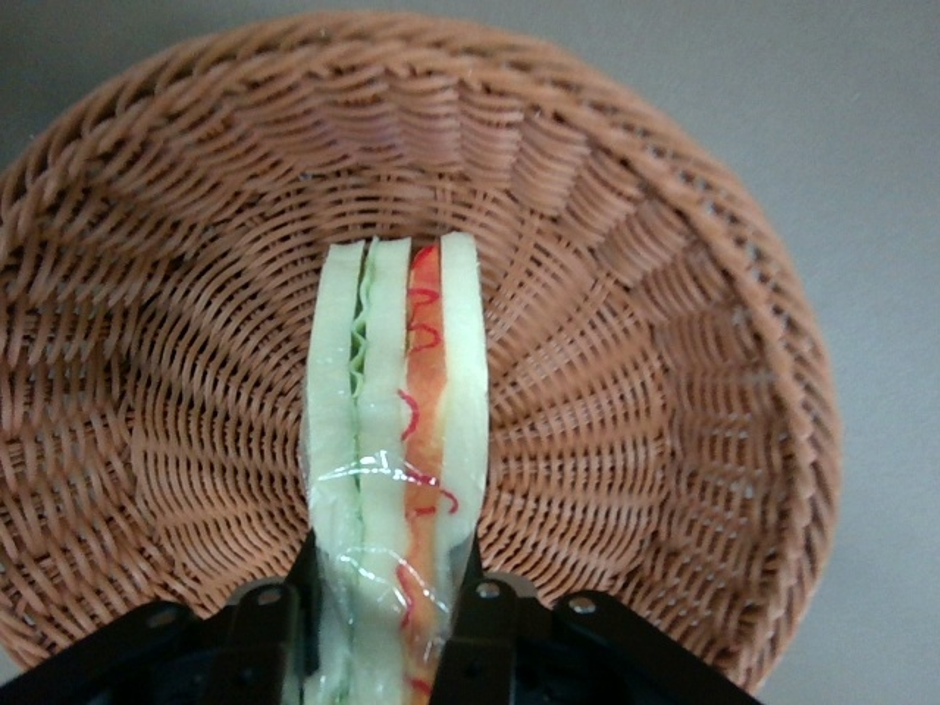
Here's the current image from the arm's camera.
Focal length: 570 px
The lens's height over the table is 22.1 cm.
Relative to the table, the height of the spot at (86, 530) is 3.2 cm.
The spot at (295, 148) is 2.5 cm above the table.
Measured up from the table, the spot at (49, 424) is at 3.6 cm.
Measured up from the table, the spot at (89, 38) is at 0.0 cm.
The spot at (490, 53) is 5.3 cm above the table.
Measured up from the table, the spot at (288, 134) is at 3.1 cm.
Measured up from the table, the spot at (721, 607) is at 4.3 cm.
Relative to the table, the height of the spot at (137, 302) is 2.0 cm.
